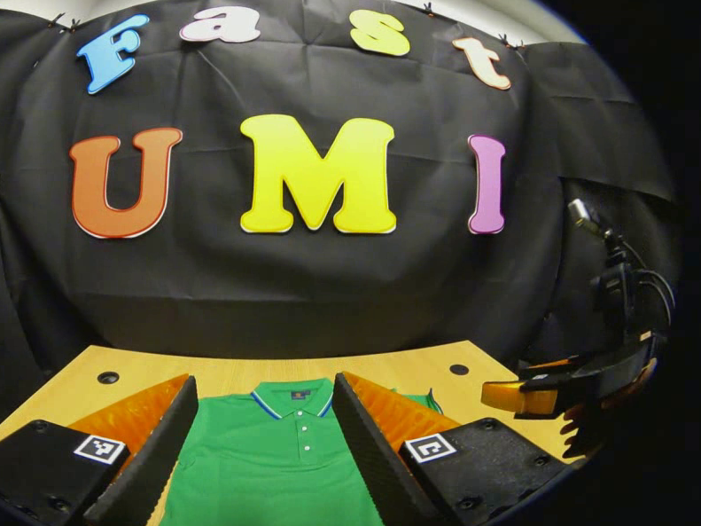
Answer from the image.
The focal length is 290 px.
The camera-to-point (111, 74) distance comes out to thirty-five centimetres.
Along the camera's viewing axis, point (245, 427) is thirty-six centimetres out.
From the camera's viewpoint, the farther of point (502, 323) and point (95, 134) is point (502, 323).
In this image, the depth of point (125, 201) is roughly forty-four centimetres.
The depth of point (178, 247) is forty-nine centimetres.
